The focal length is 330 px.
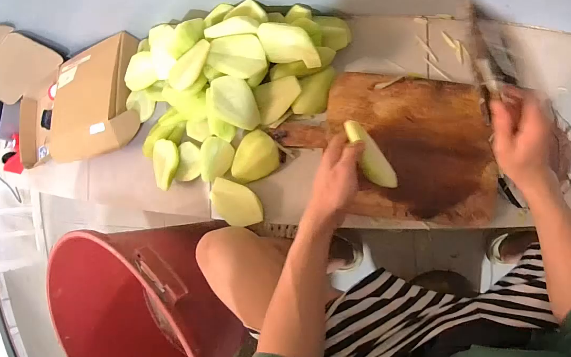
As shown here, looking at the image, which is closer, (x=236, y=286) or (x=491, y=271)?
(x=236, y=286)

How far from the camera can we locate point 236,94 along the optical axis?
20.48 inches

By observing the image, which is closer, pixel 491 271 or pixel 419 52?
pixel 419 52

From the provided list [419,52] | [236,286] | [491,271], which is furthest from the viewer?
[491,271]

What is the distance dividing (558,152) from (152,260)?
705mm

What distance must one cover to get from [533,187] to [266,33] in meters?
0.436

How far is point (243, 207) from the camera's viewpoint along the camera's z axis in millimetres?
560

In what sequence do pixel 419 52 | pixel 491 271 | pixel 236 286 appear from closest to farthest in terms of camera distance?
1. pixel 236 286
2. pixel 419 52
3. pixel 491 271

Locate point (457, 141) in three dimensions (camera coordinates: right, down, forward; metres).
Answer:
(0.266, -0.057, 0.454)

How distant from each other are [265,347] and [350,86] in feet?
1.353

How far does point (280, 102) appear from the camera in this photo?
0.547 meters

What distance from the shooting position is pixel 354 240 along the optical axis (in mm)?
859

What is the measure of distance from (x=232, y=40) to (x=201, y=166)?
0.741ft

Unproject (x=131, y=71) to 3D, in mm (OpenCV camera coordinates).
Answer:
(-341, -208, 608)

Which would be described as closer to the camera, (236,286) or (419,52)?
(236,286)

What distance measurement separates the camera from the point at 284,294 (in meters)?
0.370

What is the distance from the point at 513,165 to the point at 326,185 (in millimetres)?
224

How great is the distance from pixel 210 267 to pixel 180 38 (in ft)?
1.209

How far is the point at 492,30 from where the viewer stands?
0.737ft

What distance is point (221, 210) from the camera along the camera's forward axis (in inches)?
23.02

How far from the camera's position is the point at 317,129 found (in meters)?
0.535

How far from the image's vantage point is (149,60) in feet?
1.939

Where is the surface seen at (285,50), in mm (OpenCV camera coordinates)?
(-7, -193, 473)
